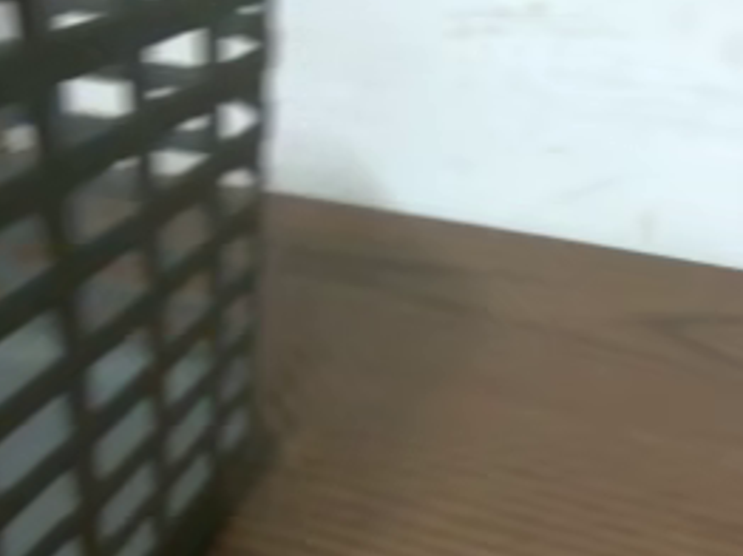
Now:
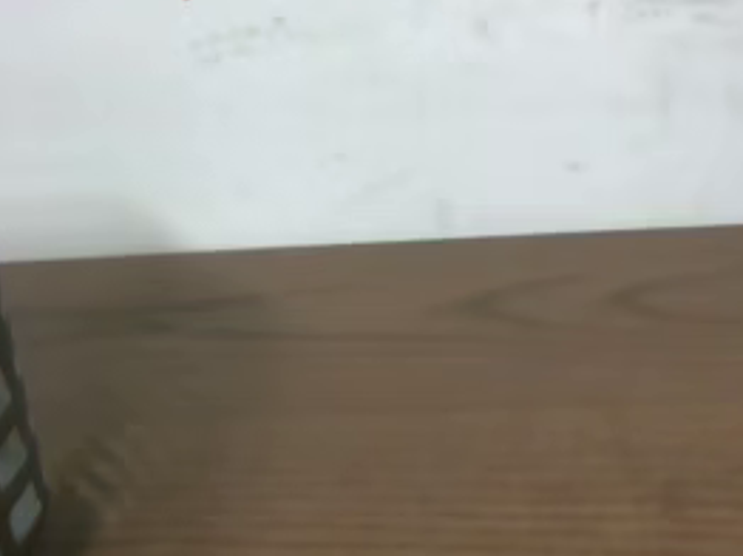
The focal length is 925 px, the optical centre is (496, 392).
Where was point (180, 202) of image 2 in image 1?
[397, 163]
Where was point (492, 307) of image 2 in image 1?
[681, 332]
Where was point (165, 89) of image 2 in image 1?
[413, 53]
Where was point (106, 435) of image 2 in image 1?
[298, 369]
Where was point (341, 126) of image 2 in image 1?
[570, 122]
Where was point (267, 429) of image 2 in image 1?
[449, 400]
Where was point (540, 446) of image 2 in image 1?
[712, 482]
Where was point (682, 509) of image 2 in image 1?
out of view
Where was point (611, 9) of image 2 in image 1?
out of view
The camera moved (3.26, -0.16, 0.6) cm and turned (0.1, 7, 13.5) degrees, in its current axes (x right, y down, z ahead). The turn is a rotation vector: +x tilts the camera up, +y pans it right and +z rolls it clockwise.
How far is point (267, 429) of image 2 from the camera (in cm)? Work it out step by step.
In image 1: (449, 400)
Lens distortion: small
Corrected for the turn = (449, 400) rotated by (-0.1, -7, -13.5) degrees = (339, 426)
Shift in x = 339 − 267 = 72 px
Pixels from centre = 339 − 496 = -157 px
Depth = (focal length × move right − pixels from centre × move ahead) / shift = (925 × 3.26 − (-157) × 0.6) / 72 = (3015.5 − (-94.2)) / 72 = 3109.7 / 72 = 43.2 cm
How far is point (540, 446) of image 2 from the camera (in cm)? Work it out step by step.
In image 1: (712, 482)
Lens distortion: small
Corrected for the turn = (712, 482) rotated by (-0.1, -7, -13.5) degrees = (611, 443)
Shift in x = 611 − 540 = 71 px
Pixels from centre = 611 − 496 = 115 px
Depth = (focal length × move right − pixels from centre × move ahead) / shift = (925 × 3.26 − 115 × 0.6) / 71 = (3015.5 − 69) / 71 = 2946.5 / 71 = 41.5 cm
